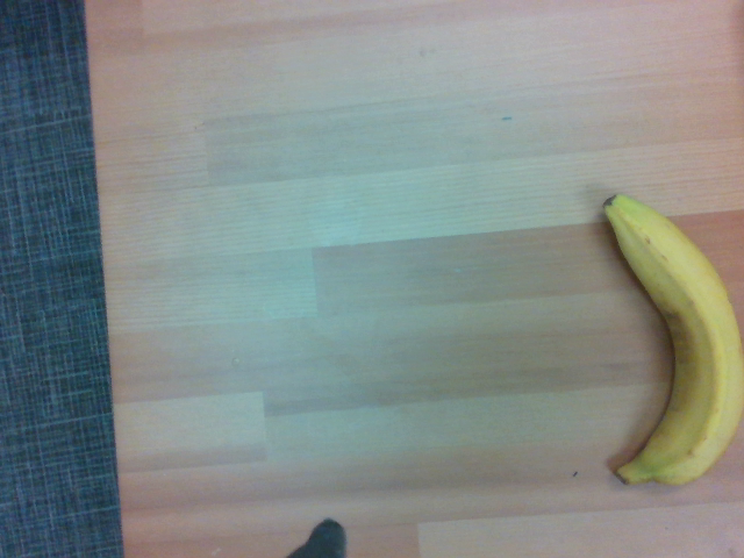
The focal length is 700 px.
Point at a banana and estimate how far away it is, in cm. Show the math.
Location: (685, 344)
Endpoints: (671, 222), (682, 483)
Size in the image = sqrt((682 - 671)**2 + (483 - 222)**2) = 261 px
Actual size ~ 14.4 cm
Depth = focal length * actual size / size in the image = 700 * 14.4 / 261 = 38.6 cm
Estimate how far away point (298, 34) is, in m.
0.437
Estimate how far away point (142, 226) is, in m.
0.436
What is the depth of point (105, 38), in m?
0.442
